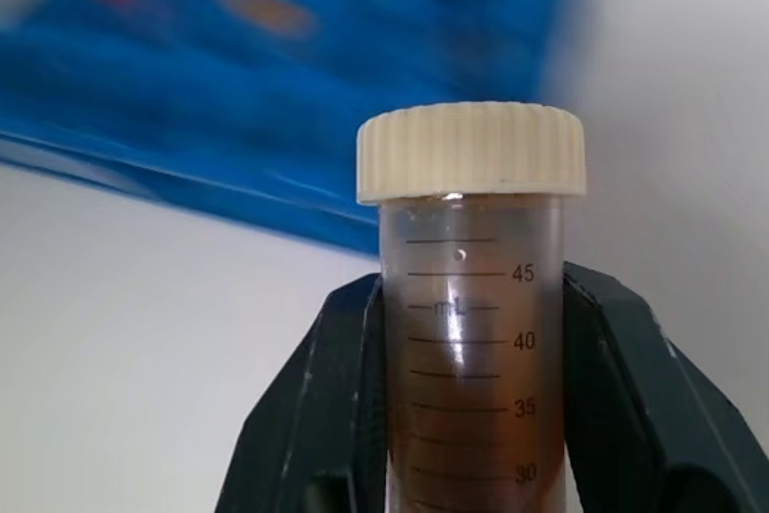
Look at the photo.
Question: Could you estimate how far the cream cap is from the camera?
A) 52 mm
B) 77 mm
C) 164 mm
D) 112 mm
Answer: B

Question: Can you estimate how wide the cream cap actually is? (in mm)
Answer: 12 mm.

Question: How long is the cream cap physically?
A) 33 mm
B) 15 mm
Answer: A

